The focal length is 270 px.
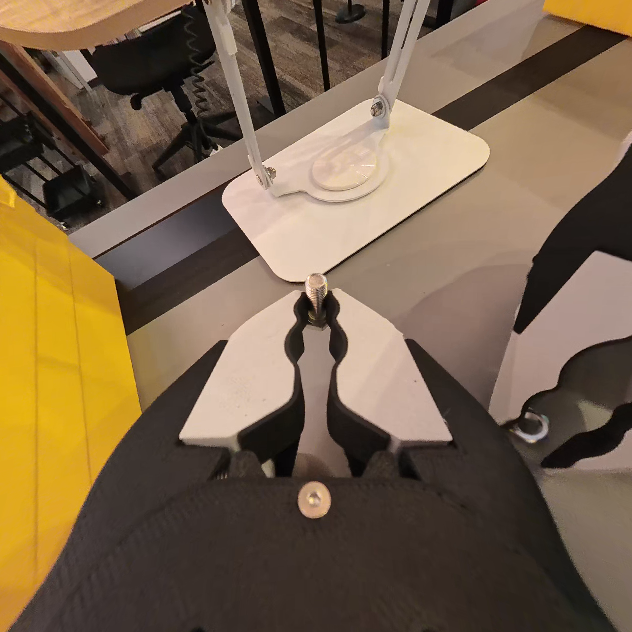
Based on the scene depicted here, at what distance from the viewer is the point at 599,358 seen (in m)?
0.155

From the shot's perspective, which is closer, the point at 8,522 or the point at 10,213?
the point at 8,522

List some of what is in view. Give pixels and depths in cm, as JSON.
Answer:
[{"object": "grey table", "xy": [444, 266], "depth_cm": 20.0}]

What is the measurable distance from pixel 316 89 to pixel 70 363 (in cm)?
223.9

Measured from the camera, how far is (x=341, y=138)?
0.910ft

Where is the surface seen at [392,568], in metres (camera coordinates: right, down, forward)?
(0.012, 0.039, 0.041)

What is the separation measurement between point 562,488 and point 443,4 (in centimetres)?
269.9

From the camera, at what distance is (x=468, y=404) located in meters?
0.071

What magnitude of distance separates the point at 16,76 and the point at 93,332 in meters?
1.623

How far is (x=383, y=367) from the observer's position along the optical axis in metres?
0.083

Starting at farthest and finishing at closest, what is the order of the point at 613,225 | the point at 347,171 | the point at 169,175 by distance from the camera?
the point at 169,175 > the point at 347,171 > the point at 613,225

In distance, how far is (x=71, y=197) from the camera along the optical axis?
5.238 feet

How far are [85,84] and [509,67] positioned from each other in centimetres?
376.7

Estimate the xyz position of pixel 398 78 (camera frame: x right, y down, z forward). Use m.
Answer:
(0.072, -0.209, 0.233)

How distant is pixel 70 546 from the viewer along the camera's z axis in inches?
1.85

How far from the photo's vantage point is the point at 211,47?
3.558ft

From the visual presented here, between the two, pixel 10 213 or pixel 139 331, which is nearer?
pixel 10 213

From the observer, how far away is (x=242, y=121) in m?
0.190
